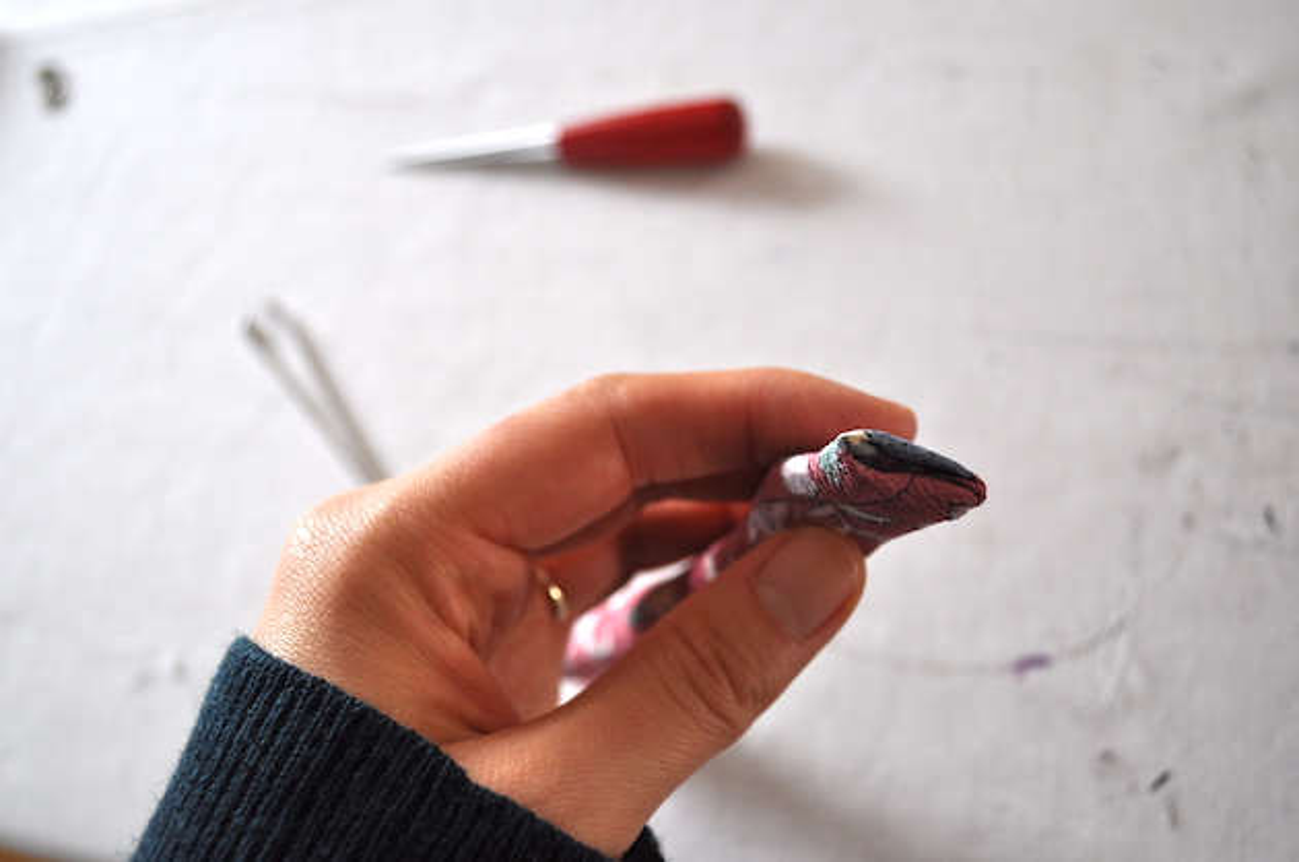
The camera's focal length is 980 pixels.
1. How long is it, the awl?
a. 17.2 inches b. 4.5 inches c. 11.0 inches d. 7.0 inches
b.
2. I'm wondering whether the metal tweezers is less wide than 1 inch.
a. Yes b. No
a.
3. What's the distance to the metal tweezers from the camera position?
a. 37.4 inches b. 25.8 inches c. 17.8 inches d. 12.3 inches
d.
